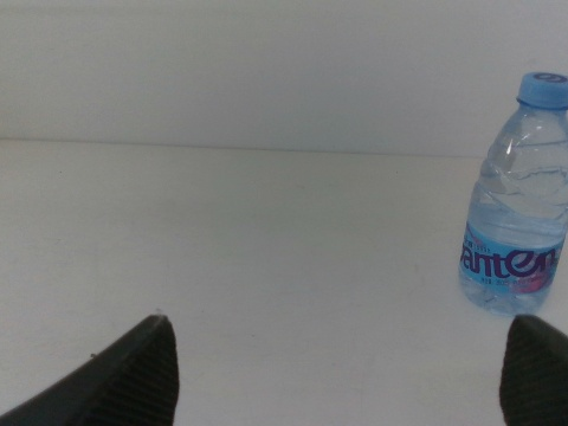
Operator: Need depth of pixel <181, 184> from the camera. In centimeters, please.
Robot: about 55.9 cm
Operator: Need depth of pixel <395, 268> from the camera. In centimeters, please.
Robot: about 42.7 cm
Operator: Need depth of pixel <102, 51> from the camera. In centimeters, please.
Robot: about 60.7 cm
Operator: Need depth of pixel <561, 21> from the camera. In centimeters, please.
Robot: about 55.0 cm
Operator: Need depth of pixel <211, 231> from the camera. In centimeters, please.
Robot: about 47.7 cm
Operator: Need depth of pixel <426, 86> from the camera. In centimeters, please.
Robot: about 59.5 cm
